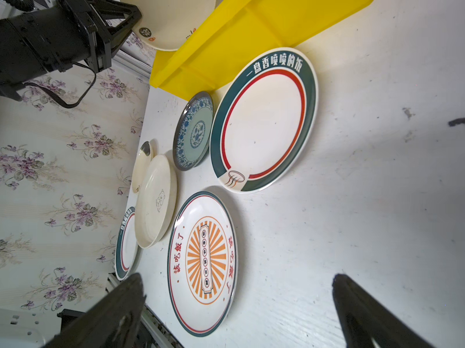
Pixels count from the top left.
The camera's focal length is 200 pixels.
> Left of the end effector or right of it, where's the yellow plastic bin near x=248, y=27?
right
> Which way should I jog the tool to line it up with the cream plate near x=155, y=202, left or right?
left
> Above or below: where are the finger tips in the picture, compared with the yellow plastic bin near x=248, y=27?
below
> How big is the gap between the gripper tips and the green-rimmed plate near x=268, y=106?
8.4 inches
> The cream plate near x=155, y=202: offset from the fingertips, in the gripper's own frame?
7.5 inches to the left, 7.4 inches down and 13.3 inches forward
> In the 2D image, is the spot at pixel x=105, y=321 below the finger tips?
yes
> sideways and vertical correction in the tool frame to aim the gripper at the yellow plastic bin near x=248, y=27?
0.7 inches to the right and 5.0 inches up
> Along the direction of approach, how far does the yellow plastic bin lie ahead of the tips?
8.4 inches
